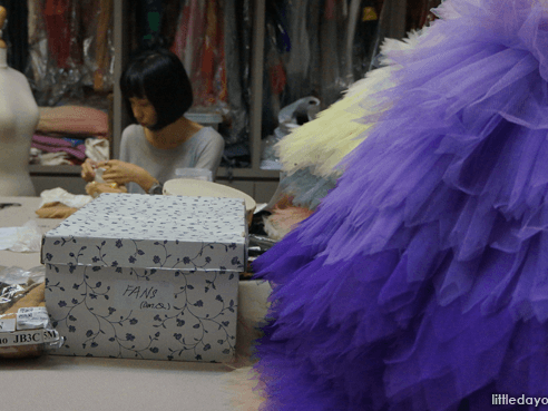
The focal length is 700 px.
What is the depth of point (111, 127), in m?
3.717
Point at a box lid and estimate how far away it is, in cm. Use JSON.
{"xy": [153, 234], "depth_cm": 111.0}
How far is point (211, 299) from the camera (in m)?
1.102
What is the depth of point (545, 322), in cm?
78.0
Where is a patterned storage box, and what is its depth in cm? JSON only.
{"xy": [146, 276], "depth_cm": 110.0}
